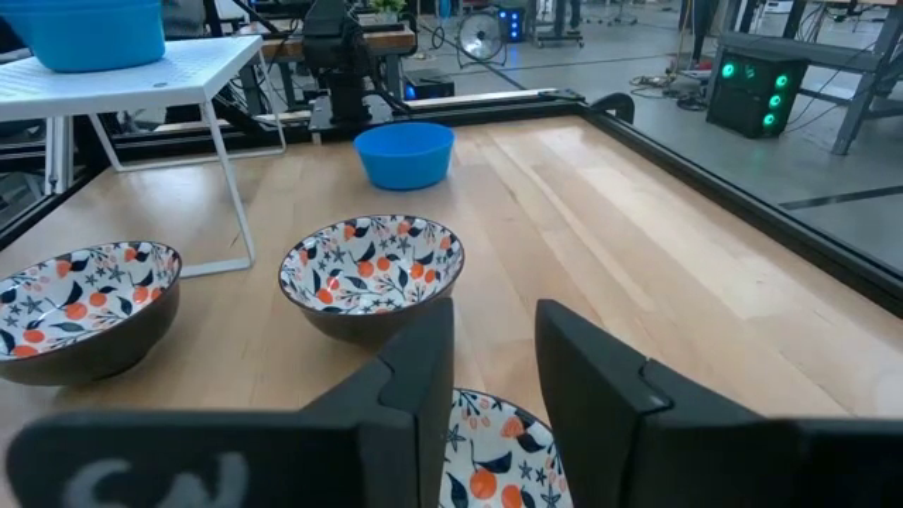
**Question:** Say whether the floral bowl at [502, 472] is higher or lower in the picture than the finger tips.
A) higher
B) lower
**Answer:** B

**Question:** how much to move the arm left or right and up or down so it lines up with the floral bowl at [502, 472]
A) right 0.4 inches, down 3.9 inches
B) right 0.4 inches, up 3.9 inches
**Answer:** A

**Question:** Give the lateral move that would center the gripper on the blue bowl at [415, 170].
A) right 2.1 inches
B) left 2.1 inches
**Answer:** B

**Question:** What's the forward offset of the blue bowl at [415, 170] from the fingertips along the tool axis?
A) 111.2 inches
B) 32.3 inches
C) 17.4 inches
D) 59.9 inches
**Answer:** C

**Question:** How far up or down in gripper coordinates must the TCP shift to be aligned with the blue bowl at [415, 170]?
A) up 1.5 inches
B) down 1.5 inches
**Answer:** B

